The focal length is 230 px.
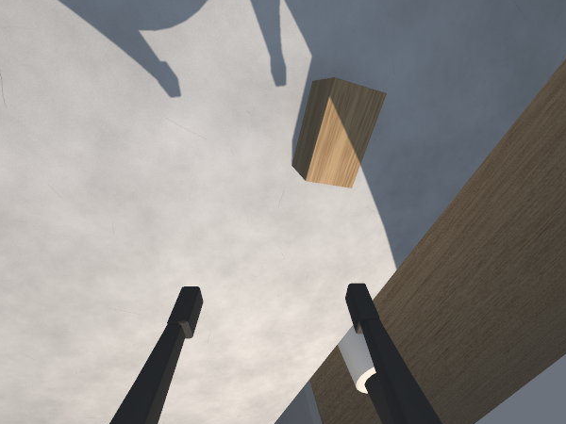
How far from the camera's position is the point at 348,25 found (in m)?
0.18

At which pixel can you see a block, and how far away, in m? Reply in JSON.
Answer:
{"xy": [336, 131], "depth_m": 0.168}

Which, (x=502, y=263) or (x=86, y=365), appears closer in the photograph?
(x=86, y=365)

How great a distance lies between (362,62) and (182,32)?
0.469ft

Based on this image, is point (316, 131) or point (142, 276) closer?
point (316, 131)

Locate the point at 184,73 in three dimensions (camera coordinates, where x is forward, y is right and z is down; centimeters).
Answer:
(17.0, -7.4, -10.4)

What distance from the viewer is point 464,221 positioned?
138.1 centimetres

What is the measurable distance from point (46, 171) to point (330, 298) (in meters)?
0.33

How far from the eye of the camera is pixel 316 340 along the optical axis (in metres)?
0.36

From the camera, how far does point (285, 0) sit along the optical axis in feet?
0.53

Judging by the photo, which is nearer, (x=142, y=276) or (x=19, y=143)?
(x=19, y=143)

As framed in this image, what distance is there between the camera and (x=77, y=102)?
16.4 cm

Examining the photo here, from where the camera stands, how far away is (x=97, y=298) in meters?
0.24

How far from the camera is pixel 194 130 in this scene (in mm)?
189

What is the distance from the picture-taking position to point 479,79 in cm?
22.1

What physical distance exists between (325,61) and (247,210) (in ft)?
0.49

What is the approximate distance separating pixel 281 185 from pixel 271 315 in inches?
7.35

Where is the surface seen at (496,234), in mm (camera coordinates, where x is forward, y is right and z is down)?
(1497, 1394, 146)
